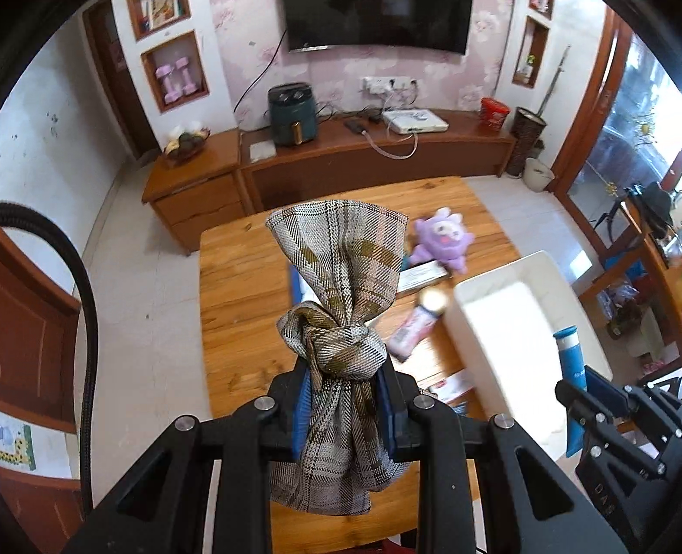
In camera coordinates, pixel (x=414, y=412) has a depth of 2.9 inches.
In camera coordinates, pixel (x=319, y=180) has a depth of 50.2 inches.
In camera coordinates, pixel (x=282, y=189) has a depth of 49.6 inches.
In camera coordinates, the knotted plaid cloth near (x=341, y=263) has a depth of 4.4 inches.
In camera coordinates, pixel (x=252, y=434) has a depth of 2.4 inches.
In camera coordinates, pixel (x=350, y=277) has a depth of 4.3 inches.
